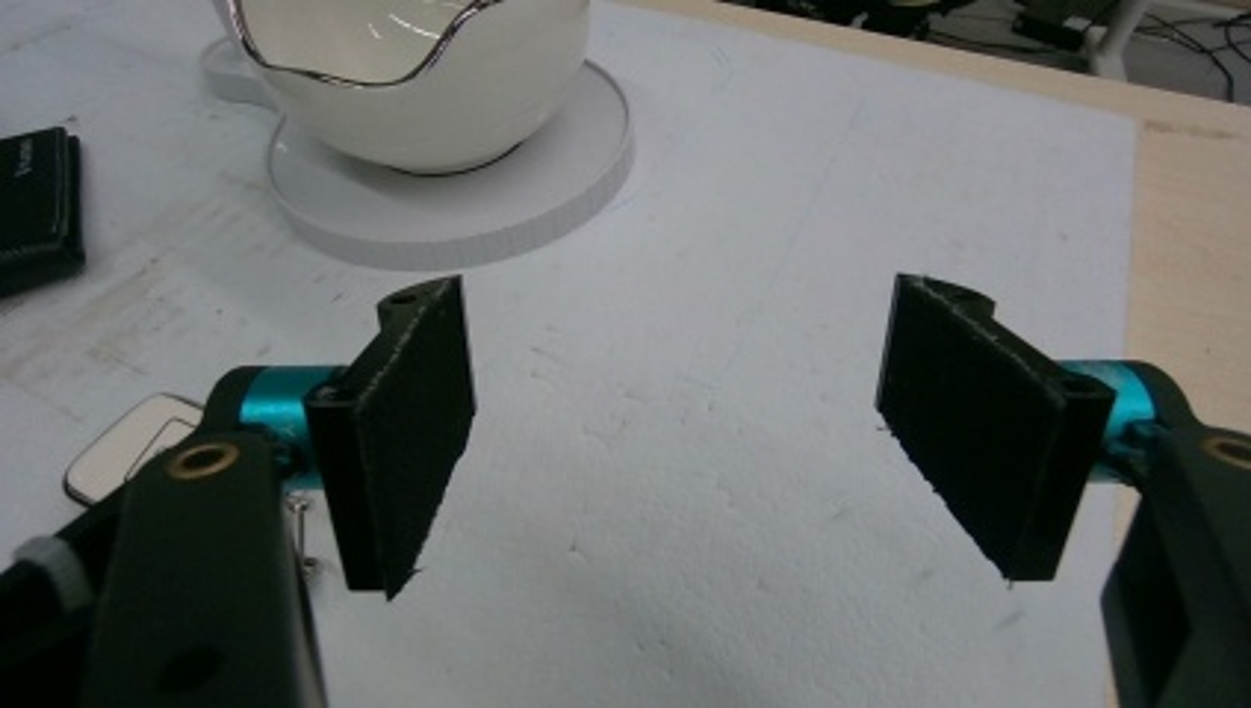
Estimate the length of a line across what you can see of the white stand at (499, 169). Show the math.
True span ≈ 14.8 cm
Endpoints: (283, 210), (629, 146)
Span in pixels = √((629 - 283)² + (210 - 146)²) = 352 px
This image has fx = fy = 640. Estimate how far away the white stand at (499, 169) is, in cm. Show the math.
Distance from the camera = focal length · true span / span in pixels = 640 · 14.8 / 352 = 26.9 cm
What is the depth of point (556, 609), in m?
0.172
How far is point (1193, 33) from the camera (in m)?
1.695
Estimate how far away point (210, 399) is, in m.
0.083
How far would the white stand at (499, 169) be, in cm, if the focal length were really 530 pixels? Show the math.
Distance from the camera = focal length · true span / span in pixels = 530 · 14.8 / 352 = 22.3 cm
